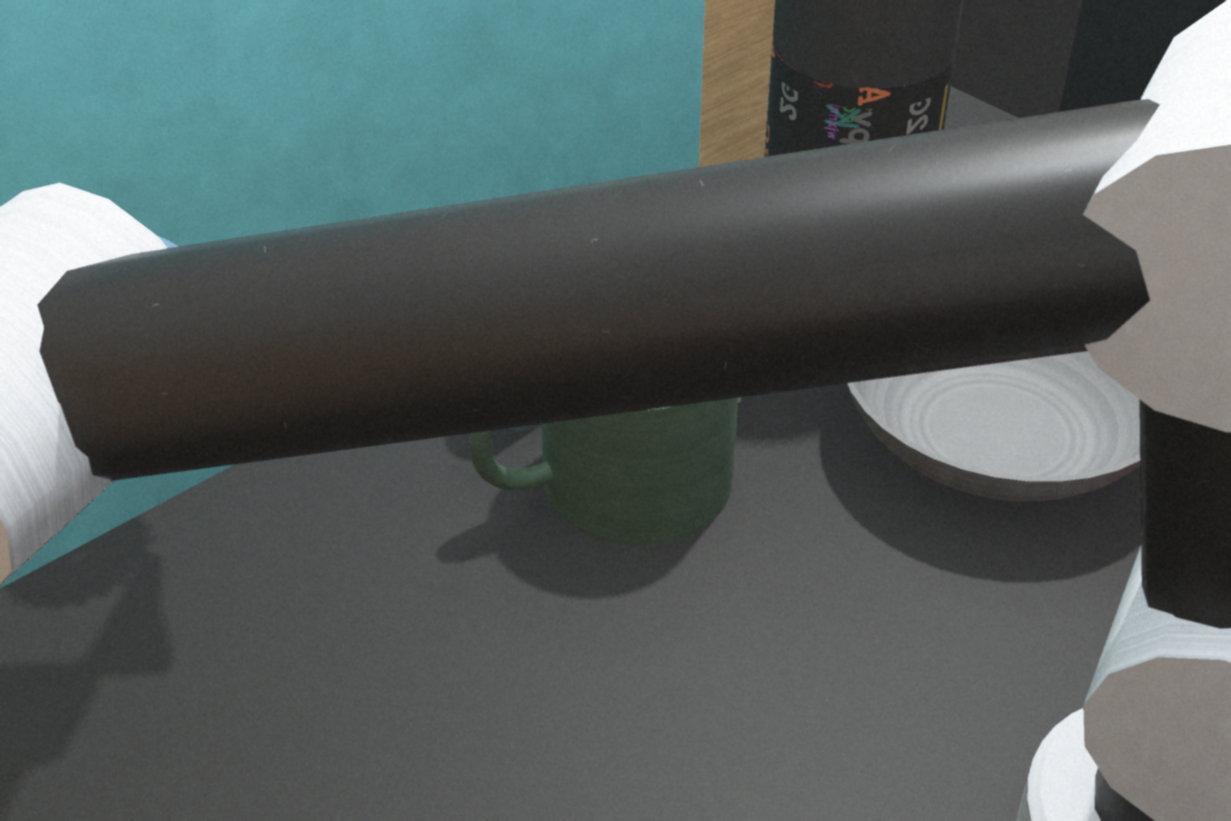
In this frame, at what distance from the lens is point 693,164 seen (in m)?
1.28

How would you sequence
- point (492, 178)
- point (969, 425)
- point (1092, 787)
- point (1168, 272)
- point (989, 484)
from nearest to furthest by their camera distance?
point (1168, 272) → point (1092, 787) → point (989, 484) → point (969, 425) → point (492, 178)

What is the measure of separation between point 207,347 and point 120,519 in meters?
0.68

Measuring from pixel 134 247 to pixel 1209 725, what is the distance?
0.35 meters

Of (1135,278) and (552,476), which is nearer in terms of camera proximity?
(1135,278)

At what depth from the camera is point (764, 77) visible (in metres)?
2.13

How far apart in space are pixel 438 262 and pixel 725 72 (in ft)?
5.64

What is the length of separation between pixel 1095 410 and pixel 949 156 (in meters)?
0.40

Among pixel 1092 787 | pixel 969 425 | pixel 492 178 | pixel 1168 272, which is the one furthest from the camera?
pixel 492 178

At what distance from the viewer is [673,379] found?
1.359 ft

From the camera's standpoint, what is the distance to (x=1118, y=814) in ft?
1.79

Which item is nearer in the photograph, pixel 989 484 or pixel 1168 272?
pixel 1168 272

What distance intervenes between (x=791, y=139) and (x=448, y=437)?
222 millimetres

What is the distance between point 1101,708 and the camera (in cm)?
48.8

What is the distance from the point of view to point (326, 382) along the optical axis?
16.41 inches

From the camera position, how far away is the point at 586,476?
0.69m

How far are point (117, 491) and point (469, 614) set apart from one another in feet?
1.46

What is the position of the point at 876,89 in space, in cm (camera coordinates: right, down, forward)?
(12.0, -14.8, 71.8)

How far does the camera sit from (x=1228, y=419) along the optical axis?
0.40m

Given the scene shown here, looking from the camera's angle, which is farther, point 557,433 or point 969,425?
point 969,425

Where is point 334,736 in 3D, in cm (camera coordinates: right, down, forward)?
(-11.4, 13.3, 63.2)

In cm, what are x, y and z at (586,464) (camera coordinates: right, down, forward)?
(-1.3, 2.4, 68.9)

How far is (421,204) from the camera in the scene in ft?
3.59
